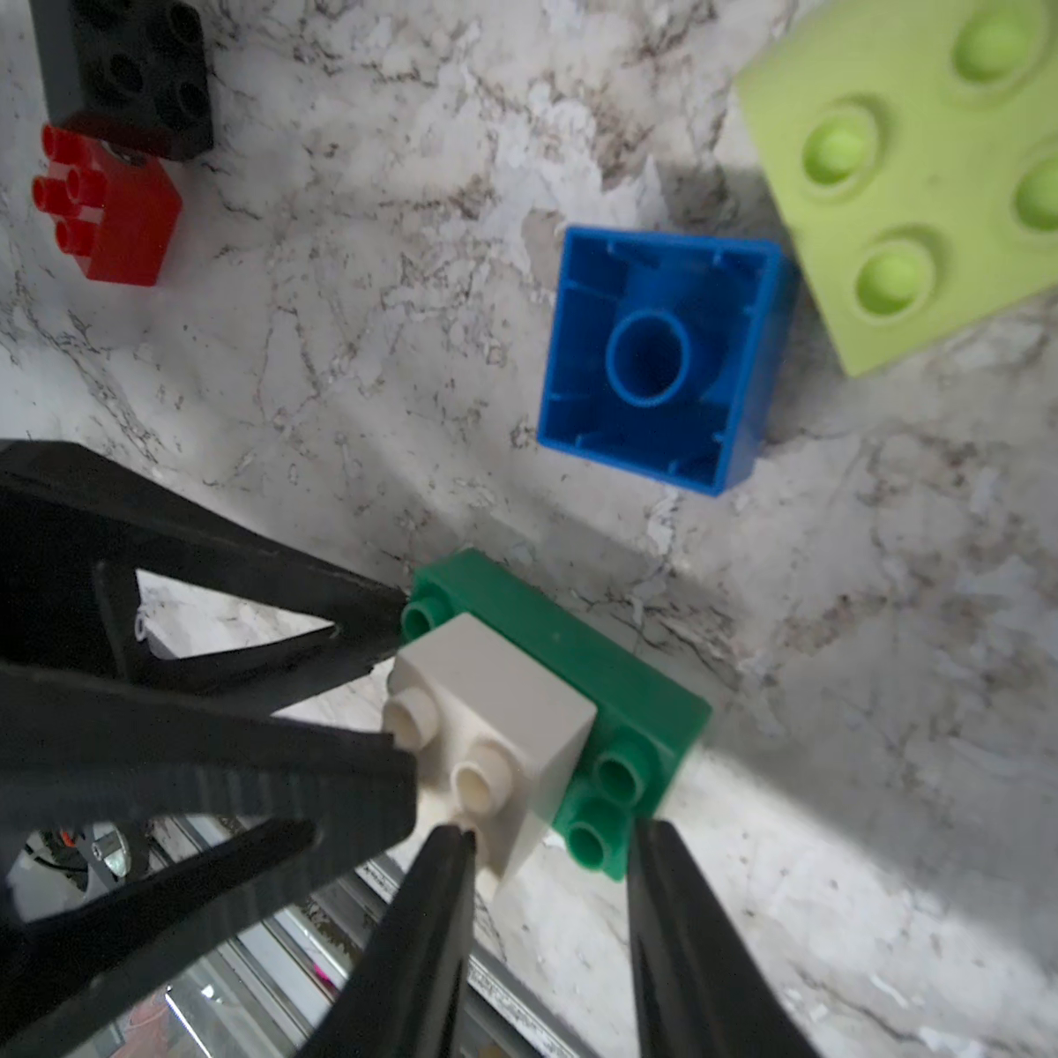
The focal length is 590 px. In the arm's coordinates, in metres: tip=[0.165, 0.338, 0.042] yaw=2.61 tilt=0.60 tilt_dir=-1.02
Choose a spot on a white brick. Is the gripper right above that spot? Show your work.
White brick: pixel (494, 704)
Spot straight below the gripper: (540, 863)
Error right in the picture ≈ -0.009 m
Error up in the picture ≈ 0.024 m
Picture right, in the arm's axes = (cos(yaw), sin(yaw)) = (cos(2.61), sin(2.61)) = (-0.862, 0.507)
Picture up, in the arm's axes = (-sin(yaw), cos(yaw)) = (-0.507, -0.862)
Move = error right × picture right + error up × picture up = -0.009 × (-0.862, 0.507) + 0.024 × (-0.507, -0.862) = (-0.004, -0.025) m
Target = tip + move = (0.165, 0.338) + (-0.004, -0.025) = (0.161, 0.313) m
Distance to move = √((-0.004)² + (-0.025)²) = 0.025 m
Lined up (within 0.02 m)? 0.025 ≥ 0.02, so no
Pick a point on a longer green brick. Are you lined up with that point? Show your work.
Longer green brick: pixel (612, 659)
Spot straight below the gripper: (540, 863)
Error right in the picture ≈ -0.001 m
Error up in the picture ≈ 0.023 m
Picture right, in the arm's axes = (cos(yaw), sin(yaw)) = (cos(2.61), sin(2.61)) = (-0.862, 0.507)
Picture up, in the arm's axes = (-sin(yaw), cos(yaw)) = (-0.507, -0.862)
Move = error right × picture right + error up × picture up = -0.001 × (-0.862, 0.507) + 0.023 × (-0.507, -0.862) = (-0.011, -0.020) m
Target = tip + move = (0.165, 0.338) + (-0.011, -0.020) = (0.154, 0.318) m
Distance to move = √((-0.011)² + (-0.020)²) = 0.023 m
Lined up (within 0.02 m)? 0.023 ≥ 0.02, so no
